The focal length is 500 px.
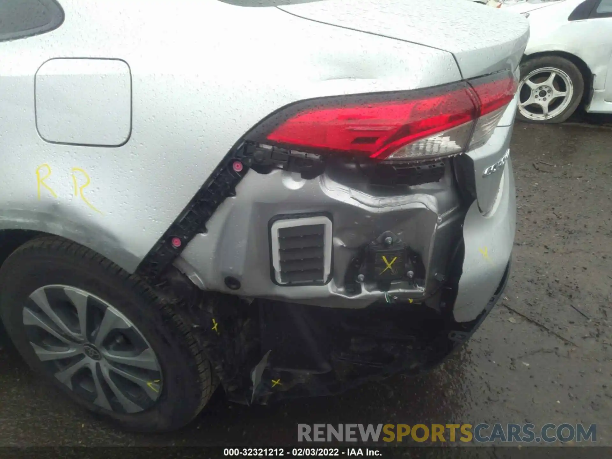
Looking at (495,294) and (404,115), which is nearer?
(404,115)

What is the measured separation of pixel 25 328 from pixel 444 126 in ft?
5.22

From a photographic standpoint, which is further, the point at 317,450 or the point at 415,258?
the point at 317,450

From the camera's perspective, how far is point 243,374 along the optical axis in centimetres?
162

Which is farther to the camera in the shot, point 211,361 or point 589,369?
point 589,369

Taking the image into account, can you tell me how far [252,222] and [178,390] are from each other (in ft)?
2.40

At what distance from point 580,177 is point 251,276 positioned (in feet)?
12.0

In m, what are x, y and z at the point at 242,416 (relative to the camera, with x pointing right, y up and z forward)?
(-0.25, -0.75, 1.99)

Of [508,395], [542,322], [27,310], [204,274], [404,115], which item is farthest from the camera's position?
[542,322]

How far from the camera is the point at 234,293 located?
56.7 inches

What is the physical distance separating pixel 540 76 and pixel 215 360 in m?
4.90

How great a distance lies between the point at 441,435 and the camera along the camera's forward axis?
1946 millimetres

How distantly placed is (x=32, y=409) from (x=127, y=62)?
1.51 meters

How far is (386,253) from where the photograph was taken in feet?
4.42

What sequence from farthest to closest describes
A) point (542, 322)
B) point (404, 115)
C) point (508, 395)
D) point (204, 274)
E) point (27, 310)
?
point (542, 322)
point (508, 395)
point (27, 310)
point (204, 274)
point (404, 115)

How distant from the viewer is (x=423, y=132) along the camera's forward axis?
1228 mm

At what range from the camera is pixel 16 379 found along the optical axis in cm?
214

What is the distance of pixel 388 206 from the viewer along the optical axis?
1300mm

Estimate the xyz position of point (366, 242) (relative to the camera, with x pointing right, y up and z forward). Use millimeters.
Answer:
(163, -36, 1335)

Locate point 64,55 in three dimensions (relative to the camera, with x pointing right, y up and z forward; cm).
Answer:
(-68, 49, 140)

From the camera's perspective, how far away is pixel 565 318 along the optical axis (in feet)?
8.34

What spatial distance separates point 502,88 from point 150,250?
1093 mm

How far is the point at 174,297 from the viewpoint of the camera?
4.83 ft
